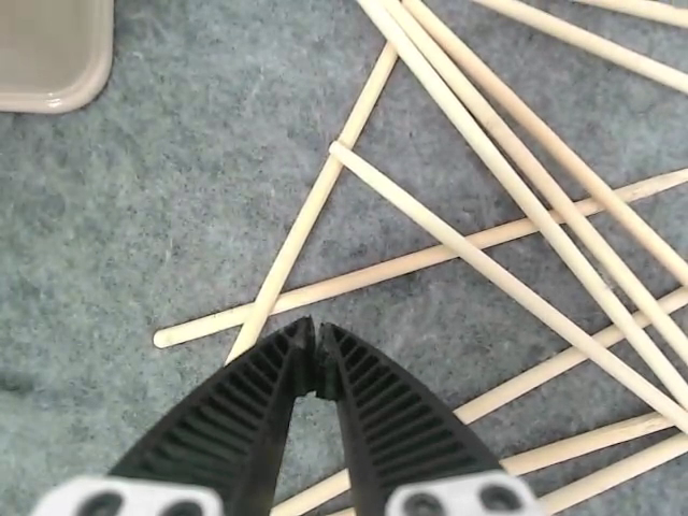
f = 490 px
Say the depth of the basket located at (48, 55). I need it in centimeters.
14.1 cm, roughly.

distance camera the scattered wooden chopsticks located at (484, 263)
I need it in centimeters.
Estimated at 16.0 cm.

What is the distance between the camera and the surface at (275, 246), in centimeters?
16.3 cm, roughly.

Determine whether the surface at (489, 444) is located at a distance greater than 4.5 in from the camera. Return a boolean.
True

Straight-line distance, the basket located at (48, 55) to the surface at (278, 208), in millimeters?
Approximately 80 mm.

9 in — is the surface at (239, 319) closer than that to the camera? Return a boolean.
True

